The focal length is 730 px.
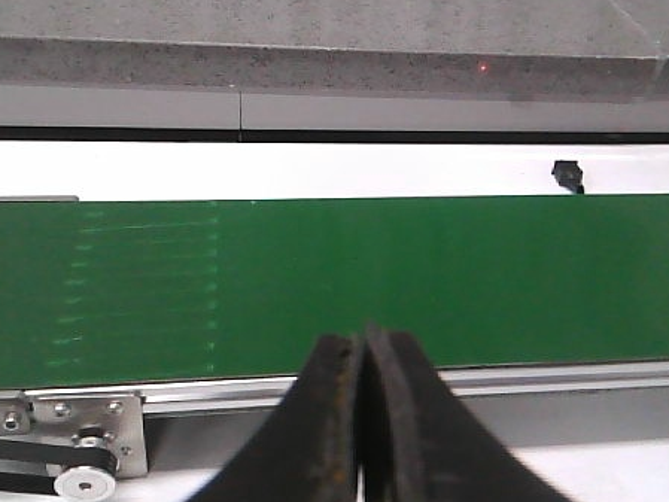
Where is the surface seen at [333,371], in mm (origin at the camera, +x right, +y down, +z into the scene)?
(0, 17, 105)

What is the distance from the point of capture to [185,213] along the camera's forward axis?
465mm

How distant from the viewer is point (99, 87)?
61.7 centimetres

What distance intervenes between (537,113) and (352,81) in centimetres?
18.0

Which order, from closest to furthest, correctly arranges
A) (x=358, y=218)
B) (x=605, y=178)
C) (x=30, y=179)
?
(x=358, y=218) < (x=30, y=179) < (x=605, y=178)

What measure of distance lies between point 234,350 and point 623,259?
24.7cm

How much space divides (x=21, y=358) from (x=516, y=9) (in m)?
0.548

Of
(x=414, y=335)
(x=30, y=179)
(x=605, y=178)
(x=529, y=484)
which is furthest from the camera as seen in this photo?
(x=605, y=178)

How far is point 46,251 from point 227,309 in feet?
0.378

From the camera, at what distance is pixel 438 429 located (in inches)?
3.41

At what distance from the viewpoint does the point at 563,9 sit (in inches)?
27.88

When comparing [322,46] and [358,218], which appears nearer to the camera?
[358,218]

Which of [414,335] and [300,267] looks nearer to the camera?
[414,335]

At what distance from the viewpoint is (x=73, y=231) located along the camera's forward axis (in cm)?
44.5

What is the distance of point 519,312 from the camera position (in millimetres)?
414

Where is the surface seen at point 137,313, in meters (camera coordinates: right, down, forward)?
(-0.105, 0.033, 0.398)

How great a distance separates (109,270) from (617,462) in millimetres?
311

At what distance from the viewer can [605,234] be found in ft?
1.551

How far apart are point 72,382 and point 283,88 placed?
344mm

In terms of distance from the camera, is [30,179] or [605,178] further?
[605,178]

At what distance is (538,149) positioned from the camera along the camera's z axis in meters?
0.683

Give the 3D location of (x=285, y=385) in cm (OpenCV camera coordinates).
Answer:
(-2.5, 6.7, 37.3)

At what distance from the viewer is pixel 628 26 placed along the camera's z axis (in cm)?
68.6
